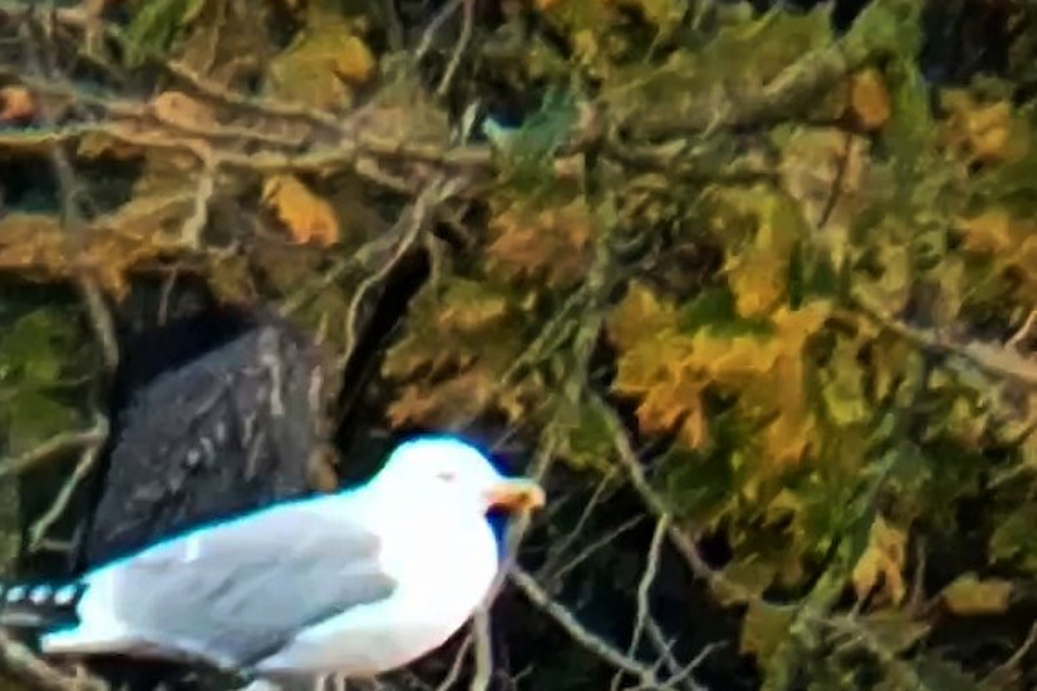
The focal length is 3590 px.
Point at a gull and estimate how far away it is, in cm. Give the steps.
Location: (306, 584)
Endpoints: (42, 649), (538, 505)
Apparent size = √((538 - 42)² + (649 - 505)²) = 516 px
Actual size ≈ 47.0 cm
Distance from the camera = focal length × actual size / apparent size = 3590 × 47.0 / 516 = 327.0 cm
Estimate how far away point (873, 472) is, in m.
3.78
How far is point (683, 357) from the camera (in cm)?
384.4
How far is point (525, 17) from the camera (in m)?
3.96
